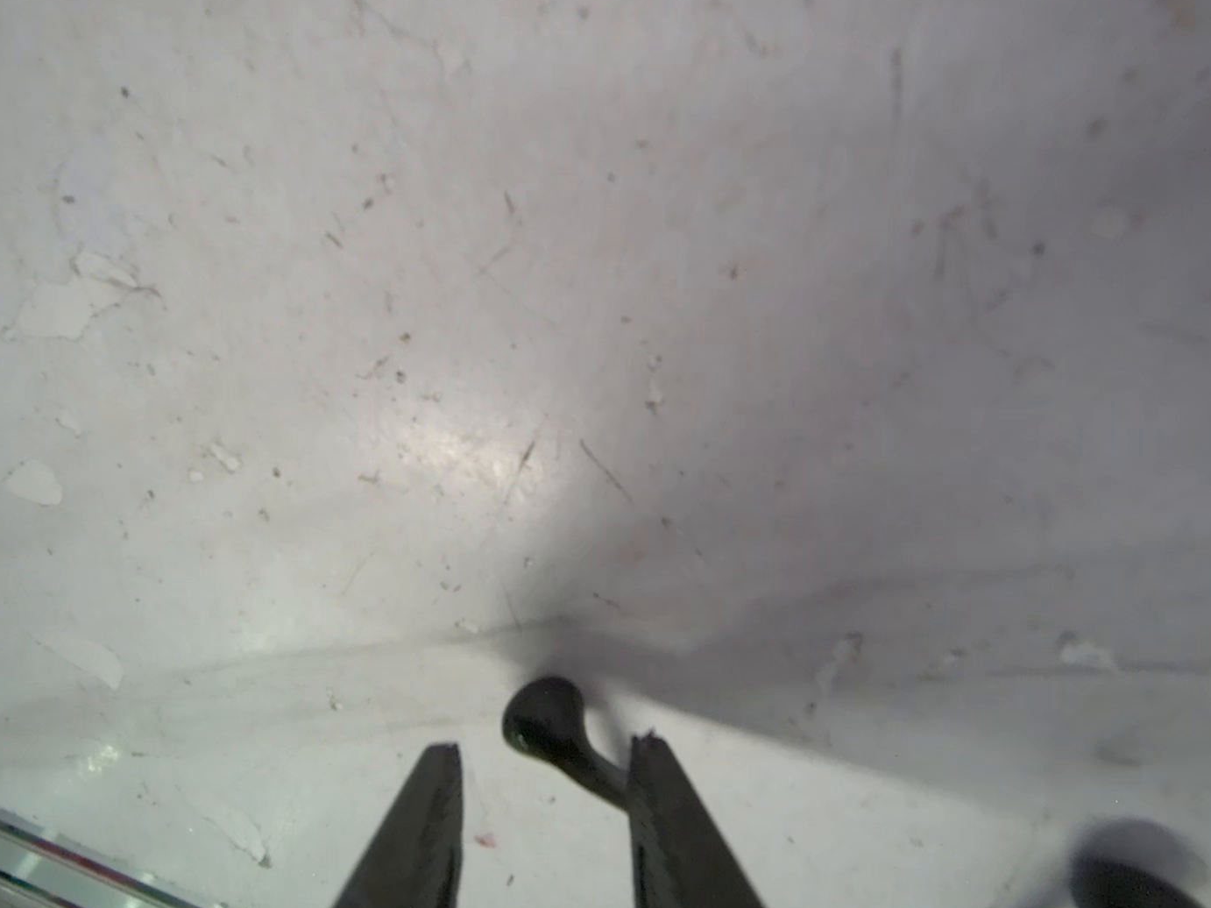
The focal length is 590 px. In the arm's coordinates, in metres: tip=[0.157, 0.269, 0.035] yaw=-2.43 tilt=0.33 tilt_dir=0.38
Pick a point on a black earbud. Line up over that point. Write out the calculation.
Black earbud: pixel (540, 713)
Where the gripper would land: (557, 701)
Error right in the image ≈ -0.002 m
Error up in the image ≈ -0.001 m
Image right, in the arm's axes = (cos(yaw), sin(yaw)) = (cos(-2.43), sin(-2.43)) = (-0.757, -0.653)
Image up, in the arm's axes = (-sin(yaw), cos(yaw)) = (0.653, -0.757)
Move = error right × image right + error up × image up = -0.002 × (-0.757, -0.653) + (-0.001) × (0.653, -0.757) = (0.001, 0.002) m
New position = tip + move = (0.157, 0.269) + (0.001, 0.002) = (0.158, 0.271) m
Distance to move = √(0.001² + 0.002²) = 0.002 m
Lined up before moving (within 0.02 m)? 0.002 < 0.02, so yes
